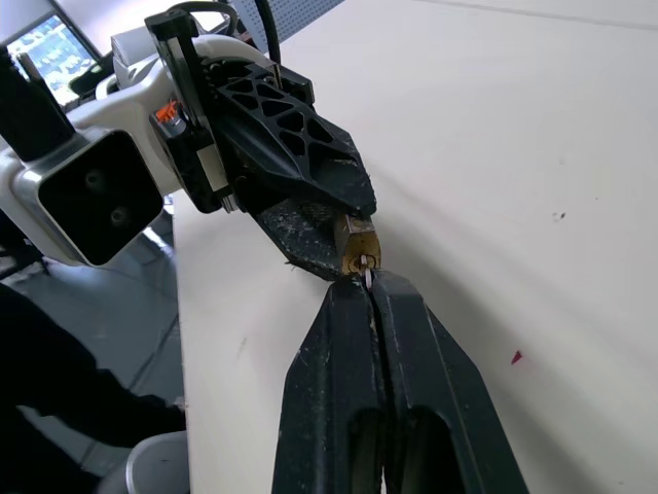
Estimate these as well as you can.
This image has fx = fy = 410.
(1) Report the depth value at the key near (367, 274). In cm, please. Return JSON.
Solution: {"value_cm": 9.0}
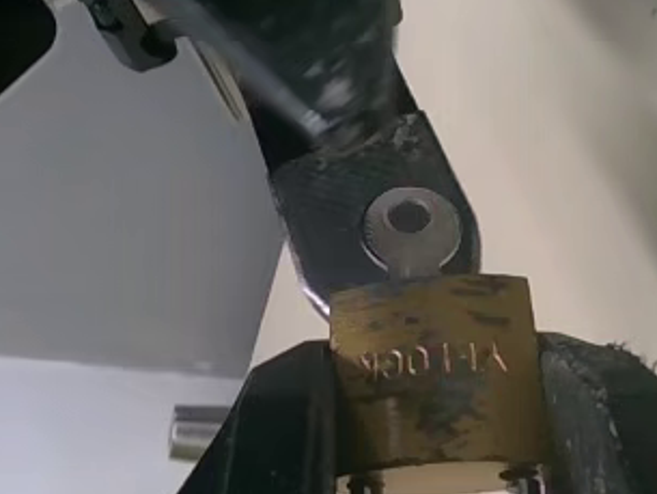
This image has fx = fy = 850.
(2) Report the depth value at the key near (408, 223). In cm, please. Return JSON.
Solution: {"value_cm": 11.5}
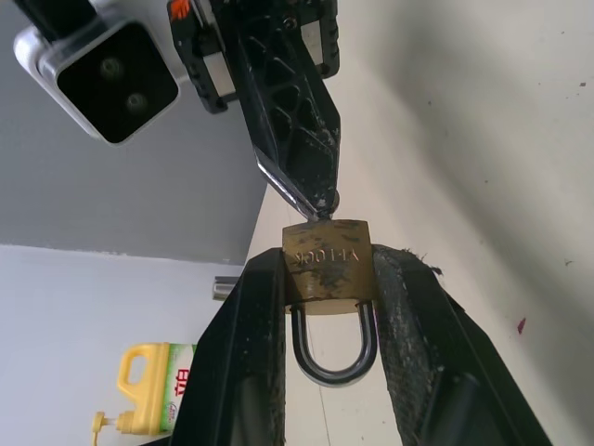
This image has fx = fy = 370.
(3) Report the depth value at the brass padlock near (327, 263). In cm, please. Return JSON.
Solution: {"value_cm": 9.3}
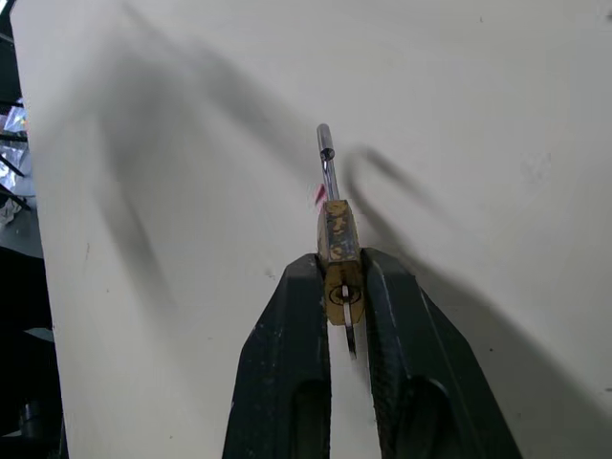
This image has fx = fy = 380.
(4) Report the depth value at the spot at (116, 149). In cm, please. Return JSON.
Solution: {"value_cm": 21.5}
